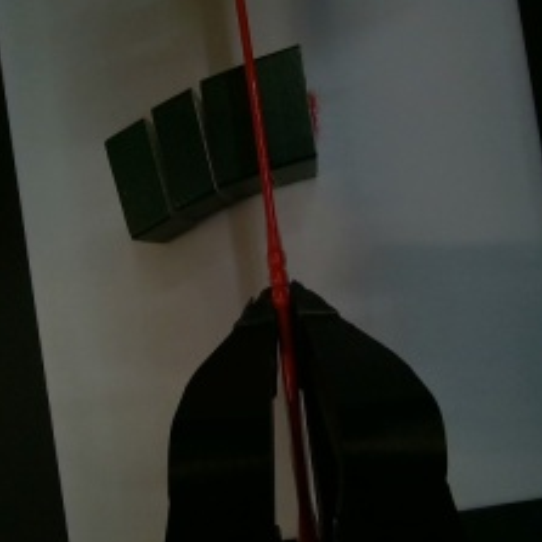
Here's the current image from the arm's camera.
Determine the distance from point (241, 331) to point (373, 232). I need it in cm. ~11.1 centimeters
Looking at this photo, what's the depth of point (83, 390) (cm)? ~21.6 centimeters
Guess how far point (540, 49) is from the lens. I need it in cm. ~18.1 centimeters
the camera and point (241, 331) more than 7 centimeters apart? Yes
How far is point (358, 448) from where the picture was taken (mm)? ~71 millimeters
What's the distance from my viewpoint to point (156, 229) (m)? ~0.175 meters
